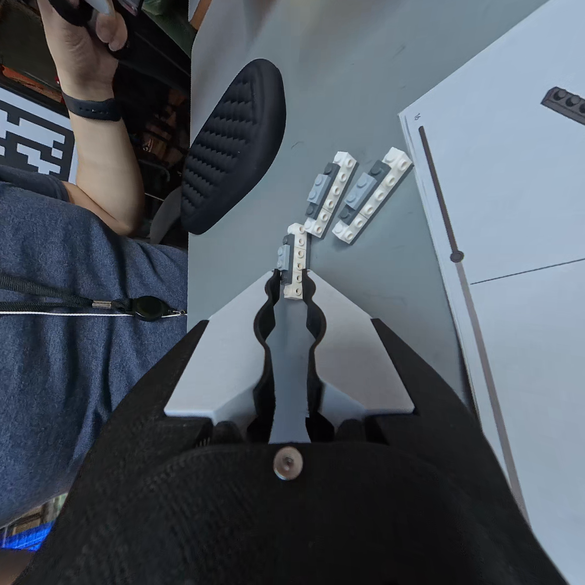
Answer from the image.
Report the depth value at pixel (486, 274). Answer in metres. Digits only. 0.094
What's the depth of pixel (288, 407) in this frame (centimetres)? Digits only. 15.7
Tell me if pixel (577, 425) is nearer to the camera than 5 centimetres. No
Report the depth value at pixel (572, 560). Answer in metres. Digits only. 0.065
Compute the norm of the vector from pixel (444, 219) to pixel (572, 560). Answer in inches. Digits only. 4.4
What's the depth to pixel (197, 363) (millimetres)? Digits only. 77
